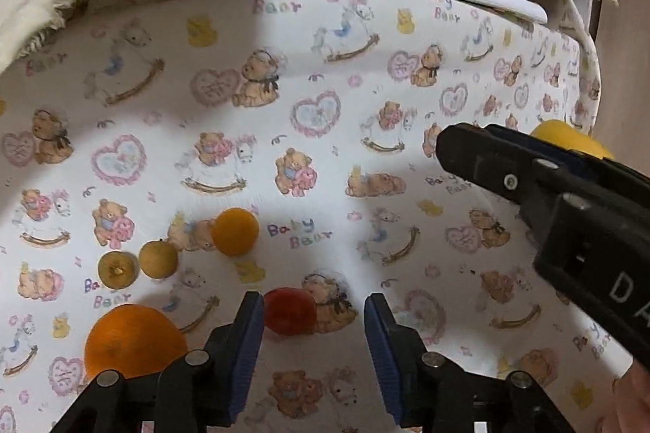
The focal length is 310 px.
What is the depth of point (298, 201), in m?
0.21
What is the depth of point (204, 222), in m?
0.19
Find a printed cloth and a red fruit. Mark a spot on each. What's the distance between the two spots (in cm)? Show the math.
Printed cloth: at (313, 113), depth: about 19.4 cm
Red fruit: at (290, 311), depth: about 13.6 cm
Gap across the image: about 11.3 cm
Depth gap = 19.4 - 13.6 = 5.8 cm
Distance = sqrt(gap across the image^2 + depth gap^2) = sqrt(11.3^2 + 5.8^2) = 12.7 cm
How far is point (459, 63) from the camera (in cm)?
20.9
